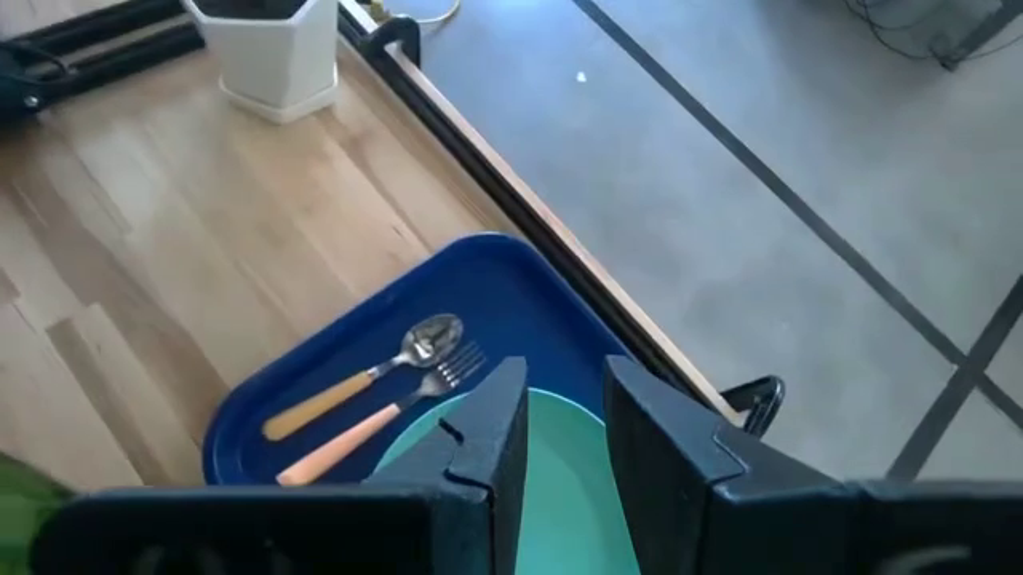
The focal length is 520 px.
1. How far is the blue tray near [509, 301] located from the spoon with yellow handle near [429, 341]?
Approximately 0.09 m.
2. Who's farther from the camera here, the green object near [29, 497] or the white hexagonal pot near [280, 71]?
The white hexagonal pot.
